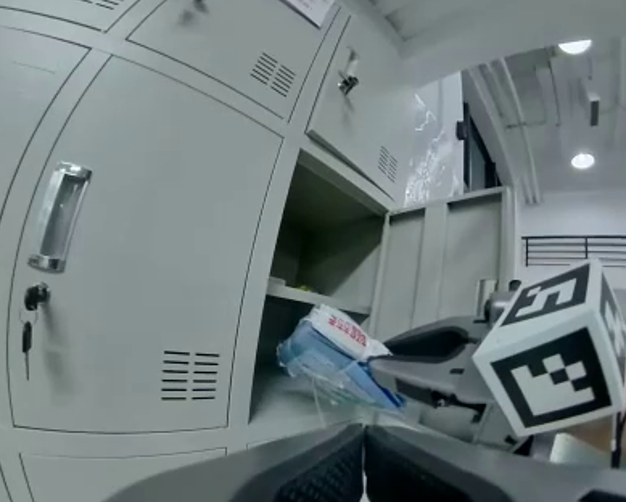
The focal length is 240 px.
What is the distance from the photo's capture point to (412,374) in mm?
157

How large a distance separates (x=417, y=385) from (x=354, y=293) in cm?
44.5

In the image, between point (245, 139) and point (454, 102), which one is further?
point (454, 102)

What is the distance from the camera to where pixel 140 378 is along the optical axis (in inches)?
9.01

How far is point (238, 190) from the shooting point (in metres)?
0.33

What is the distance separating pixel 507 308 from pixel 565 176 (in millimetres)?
6728

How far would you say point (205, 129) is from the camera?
0.31m

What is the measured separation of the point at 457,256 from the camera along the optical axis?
1.205ft

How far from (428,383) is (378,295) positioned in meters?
0.35

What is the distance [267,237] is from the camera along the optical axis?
1.135 ft

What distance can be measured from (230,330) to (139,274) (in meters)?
0.13

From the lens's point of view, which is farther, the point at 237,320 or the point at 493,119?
the point at 493,119

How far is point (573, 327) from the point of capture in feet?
0.21

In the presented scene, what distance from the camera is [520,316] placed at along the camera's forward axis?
0.10 metres

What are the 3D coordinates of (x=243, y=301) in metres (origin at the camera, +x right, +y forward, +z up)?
(-0.092, 0.315, -0.064)

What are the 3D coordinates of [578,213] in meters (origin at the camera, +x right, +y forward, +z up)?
(5.738, 3.560, 1.238)

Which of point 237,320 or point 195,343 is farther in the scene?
point 237,320

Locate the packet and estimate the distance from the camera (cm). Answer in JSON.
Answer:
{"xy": [330, 353], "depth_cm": 21.3}
